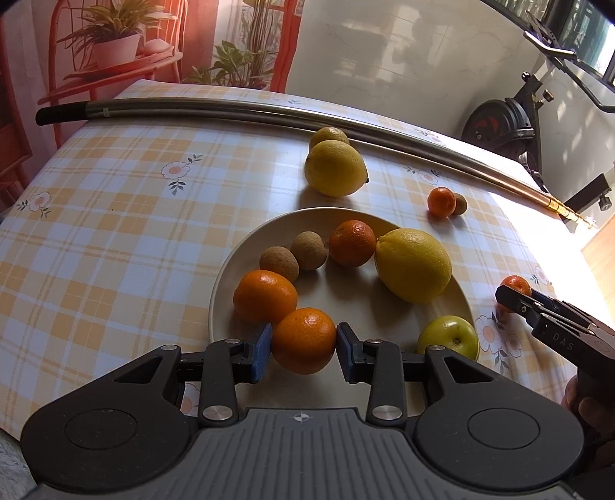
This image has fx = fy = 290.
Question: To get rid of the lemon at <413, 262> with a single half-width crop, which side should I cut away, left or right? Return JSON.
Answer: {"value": "right"}

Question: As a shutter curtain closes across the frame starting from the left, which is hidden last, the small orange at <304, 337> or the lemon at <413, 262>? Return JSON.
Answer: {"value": "the lemon"}

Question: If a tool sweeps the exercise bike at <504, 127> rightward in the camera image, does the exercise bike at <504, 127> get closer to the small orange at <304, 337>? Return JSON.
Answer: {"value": "no"}

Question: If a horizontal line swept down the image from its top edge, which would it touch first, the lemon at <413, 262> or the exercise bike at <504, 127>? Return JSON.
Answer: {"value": "the exercise bike"}

